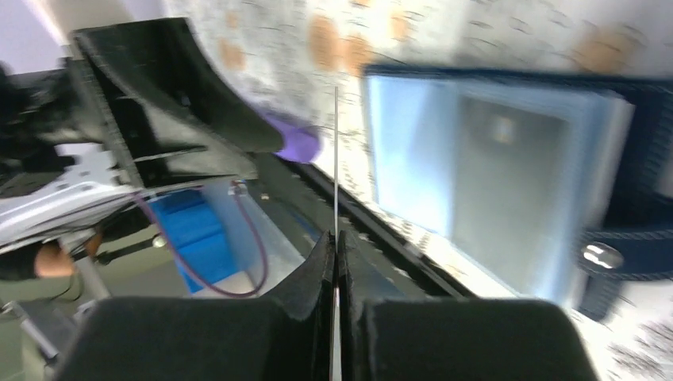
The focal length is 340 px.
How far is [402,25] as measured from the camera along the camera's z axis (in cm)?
19.4

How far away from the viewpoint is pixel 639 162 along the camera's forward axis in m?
0.119

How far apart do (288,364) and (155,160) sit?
23.0 centimetres

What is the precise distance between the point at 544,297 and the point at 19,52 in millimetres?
778

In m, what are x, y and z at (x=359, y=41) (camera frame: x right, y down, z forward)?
(0.013, -0.101, 0.226)

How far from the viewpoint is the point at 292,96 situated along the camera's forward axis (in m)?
0.325

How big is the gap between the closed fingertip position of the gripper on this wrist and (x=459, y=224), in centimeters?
8.1

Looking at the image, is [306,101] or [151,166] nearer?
[151,166]

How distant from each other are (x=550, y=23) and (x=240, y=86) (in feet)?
1.183

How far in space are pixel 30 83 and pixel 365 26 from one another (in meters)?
0.235

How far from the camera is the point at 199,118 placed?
0.877 ft

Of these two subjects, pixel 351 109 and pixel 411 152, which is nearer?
pixel 411 152

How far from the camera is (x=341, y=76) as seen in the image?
0.835 feet

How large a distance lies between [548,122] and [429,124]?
0.068m

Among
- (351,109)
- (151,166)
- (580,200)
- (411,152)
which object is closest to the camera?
(580,200)

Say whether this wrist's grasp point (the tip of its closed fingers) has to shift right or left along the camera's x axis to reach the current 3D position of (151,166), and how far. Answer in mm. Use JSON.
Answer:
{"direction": "left", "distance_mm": 126}

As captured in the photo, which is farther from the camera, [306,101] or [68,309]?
[68,309]

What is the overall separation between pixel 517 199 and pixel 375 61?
0.126m

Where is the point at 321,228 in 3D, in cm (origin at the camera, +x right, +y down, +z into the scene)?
(-2.1, 3.8, 37.9)

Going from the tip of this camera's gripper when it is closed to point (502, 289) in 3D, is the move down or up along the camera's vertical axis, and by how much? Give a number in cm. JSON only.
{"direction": "down", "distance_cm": 3.8}

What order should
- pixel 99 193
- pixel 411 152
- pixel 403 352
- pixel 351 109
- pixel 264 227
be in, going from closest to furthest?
1. pixel 403 352
2. pixel 411 152
3. pixel 351 109
4. pixel 99 193
5. pixel 264 227

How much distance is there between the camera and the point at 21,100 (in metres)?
0.228

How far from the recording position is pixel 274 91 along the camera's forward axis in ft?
1.148

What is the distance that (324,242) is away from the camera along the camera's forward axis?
12.4 cm

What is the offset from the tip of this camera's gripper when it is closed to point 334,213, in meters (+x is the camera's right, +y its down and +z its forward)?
(-0.004, 0.000, 0.183)

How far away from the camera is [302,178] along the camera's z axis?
1.226ft

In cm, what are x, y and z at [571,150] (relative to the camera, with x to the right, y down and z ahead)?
(8.4, -1.6, 12.4)
